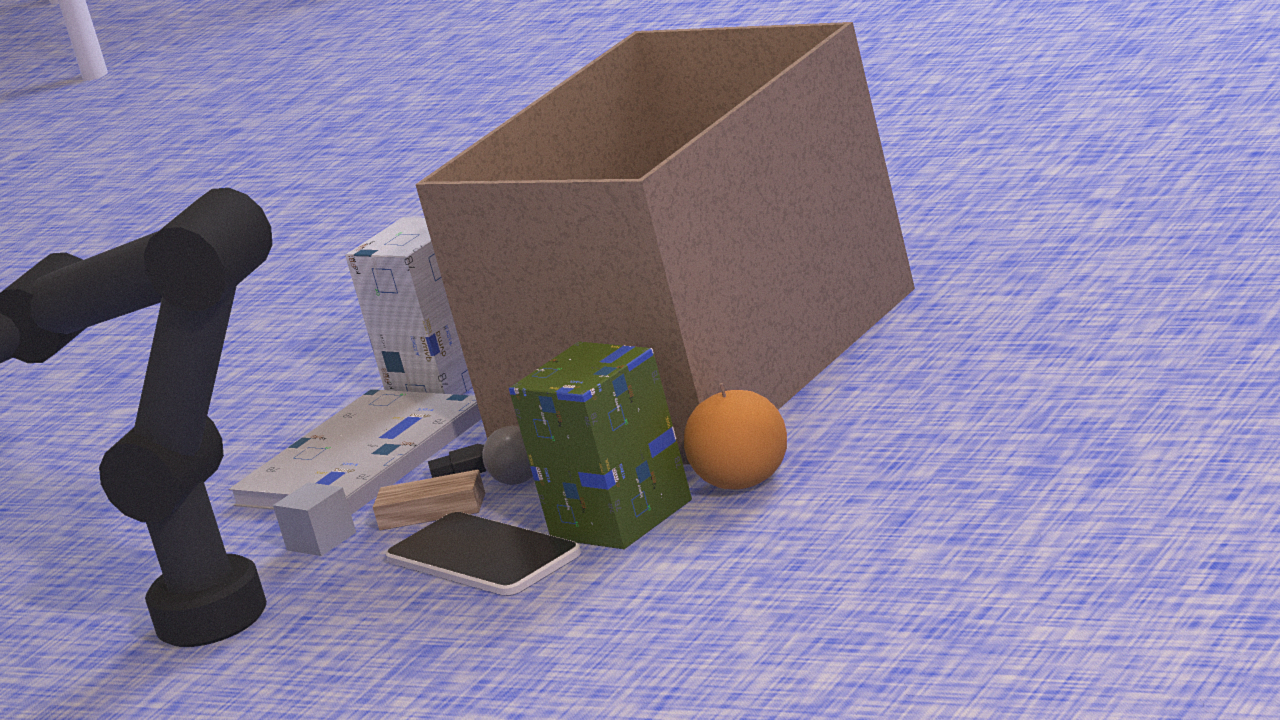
The distance from the camera to the block near (428, 499) comes out to two hundred sixty-seven centimetres.
From where the picture was taken, the cube near (314, 519) is about two hundred sixty-seven centimetres away.
In this image, the depth of the plug near (458, 461) is roughly two hundred seventy-four centimetres.
Subtracting the depth of the box near (408, 311) from that of the point at (493, 13) gives one hundred one centimetres.
The point at (81, 299) and the block near (428, 499) sit about twenty-eight centimetres from each other.
Along the camera's viewing axis, the point at (166, 608) is two hundred fifty-seven centimetres out.
